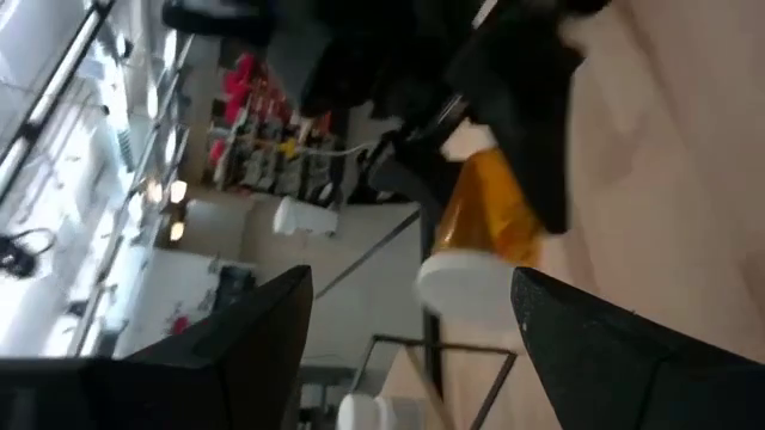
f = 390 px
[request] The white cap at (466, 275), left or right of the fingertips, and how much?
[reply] Right by 1.8 centimetres.
